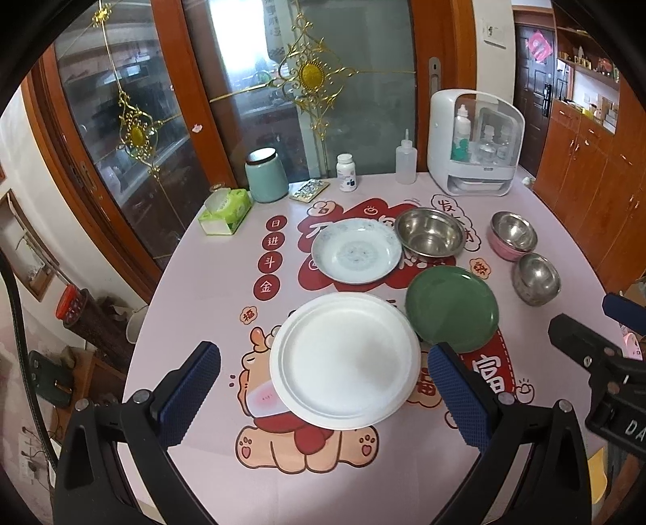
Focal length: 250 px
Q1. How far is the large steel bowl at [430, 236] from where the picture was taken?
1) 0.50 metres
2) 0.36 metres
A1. 1) 0.50 metres

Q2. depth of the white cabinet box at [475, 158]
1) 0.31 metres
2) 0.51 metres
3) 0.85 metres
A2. 2) 0.51 metres

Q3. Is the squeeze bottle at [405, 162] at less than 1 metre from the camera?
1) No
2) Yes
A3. 2) Yes

